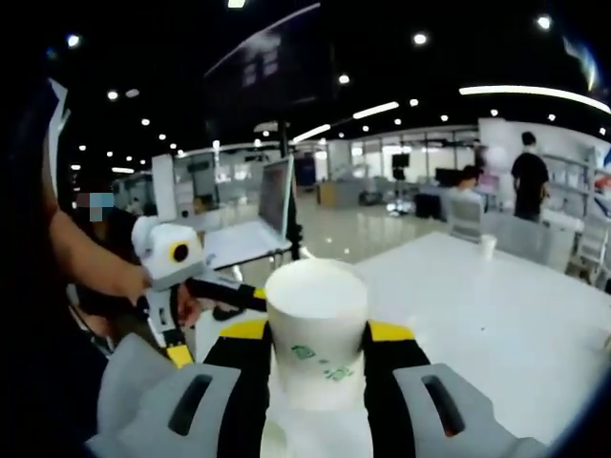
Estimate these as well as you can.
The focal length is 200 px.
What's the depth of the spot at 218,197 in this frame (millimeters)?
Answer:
5594
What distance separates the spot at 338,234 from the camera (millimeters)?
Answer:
3739
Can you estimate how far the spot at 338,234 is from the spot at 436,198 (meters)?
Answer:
2.246
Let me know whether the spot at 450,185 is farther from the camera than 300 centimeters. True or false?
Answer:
True
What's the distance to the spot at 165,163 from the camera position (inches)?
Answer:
185.9
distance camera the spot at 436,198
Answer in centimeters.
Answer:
366.8
